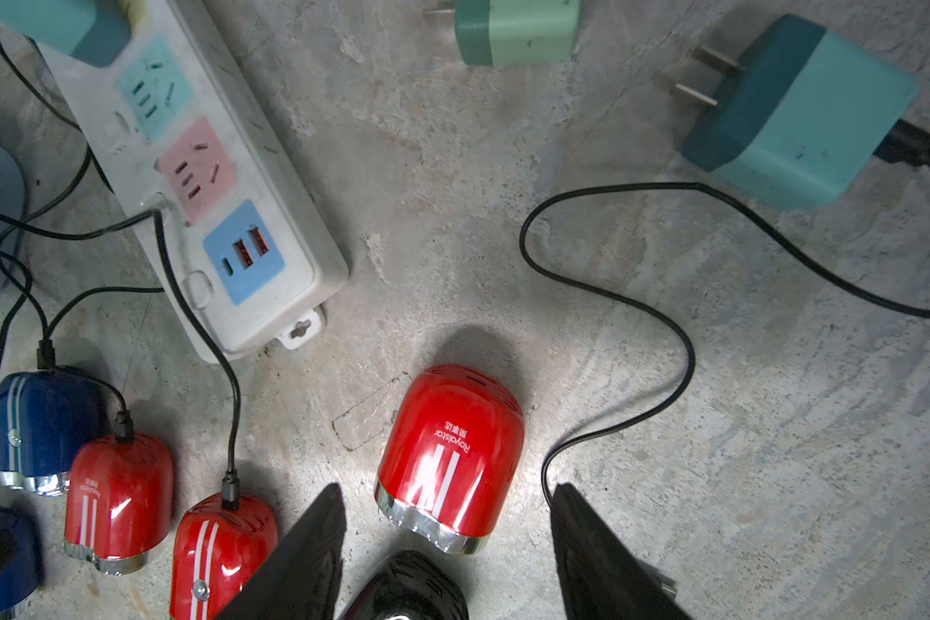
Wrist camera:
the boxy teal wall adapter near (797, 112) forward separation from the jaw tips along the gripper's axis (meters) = 0.06
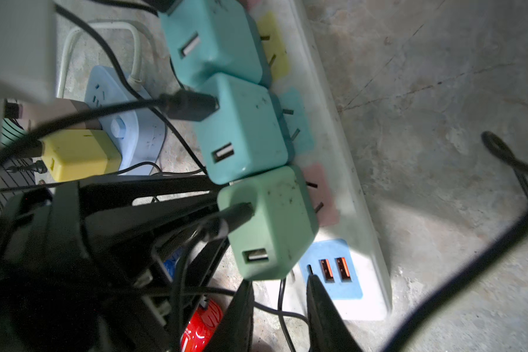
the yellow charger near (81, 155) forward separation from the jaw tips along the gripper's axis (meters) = 0.10
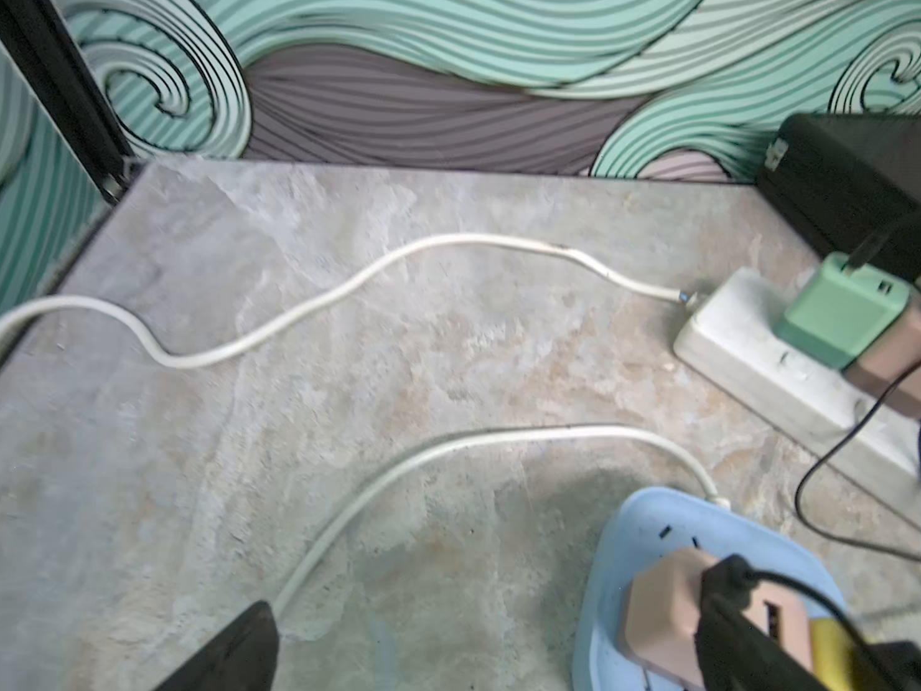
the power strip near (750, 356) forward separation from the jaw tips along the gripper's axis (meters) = 0.16
